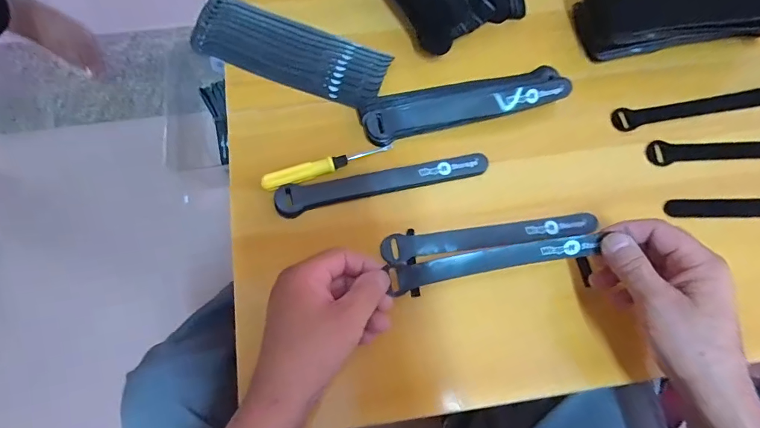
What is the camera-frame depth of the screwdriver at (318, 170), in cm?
39.1
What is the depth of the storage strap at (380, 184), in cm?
39.3
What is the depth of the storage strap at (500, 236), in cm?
38.6
